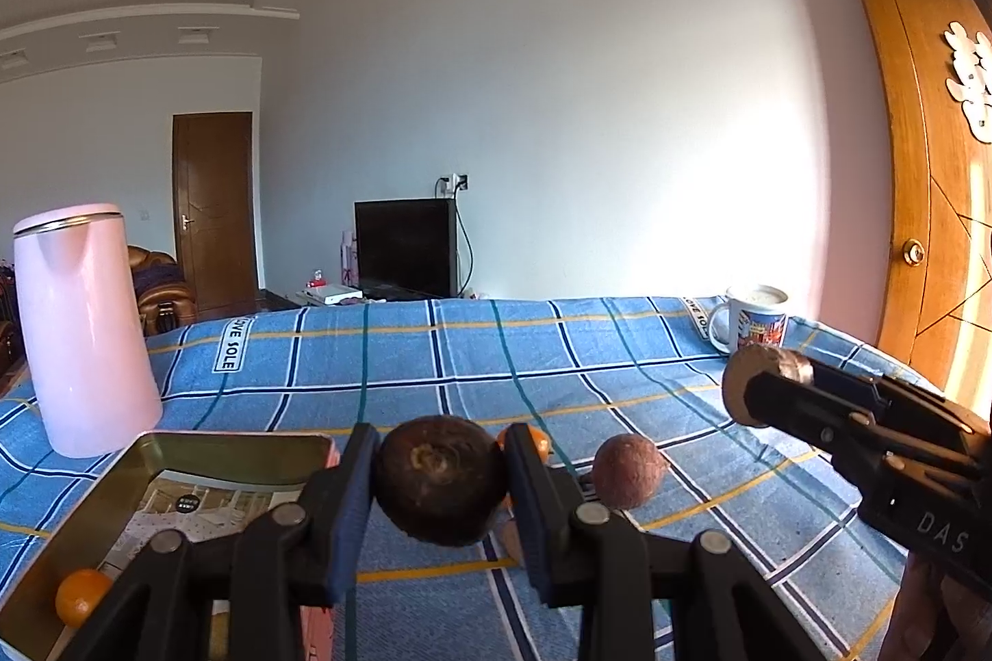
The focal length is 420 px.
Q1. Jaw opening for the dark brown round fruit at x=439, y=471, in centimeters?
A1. 3.5cm.

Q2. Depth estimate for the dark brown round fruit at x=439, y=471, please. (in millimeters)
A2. 104mm.

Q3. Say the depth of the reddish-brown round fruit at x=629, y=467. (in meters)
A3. 0.223m.

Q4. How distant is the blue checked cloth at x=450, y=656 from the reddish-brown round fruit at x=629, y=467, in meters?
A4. 0.148m.

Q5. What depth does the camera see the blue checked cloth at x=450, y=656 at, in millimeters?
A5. 144mm.

